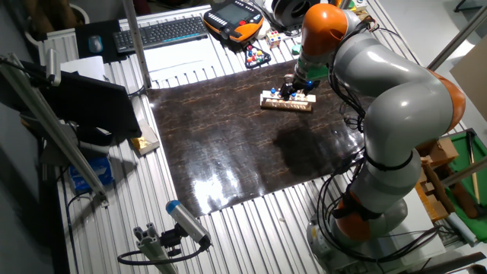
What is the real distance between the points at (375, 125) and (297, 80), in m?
0.519
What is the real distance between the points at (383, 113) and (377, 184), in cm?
22.9
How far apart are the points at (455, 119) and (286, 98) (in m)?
0.659
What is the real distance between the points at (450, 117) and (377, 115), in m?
0.145
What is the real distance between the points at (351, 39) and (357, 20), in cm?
15.4
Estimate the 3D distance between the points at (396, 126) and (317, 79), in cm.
59.6
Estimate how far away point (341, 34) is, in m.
0.974
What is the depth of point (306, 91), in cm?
134.0
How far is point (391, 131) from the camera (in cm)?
70.7
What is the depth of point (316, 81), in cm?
127.0
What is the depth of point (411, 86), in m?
0.737
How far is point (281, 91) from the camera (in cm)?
127.6
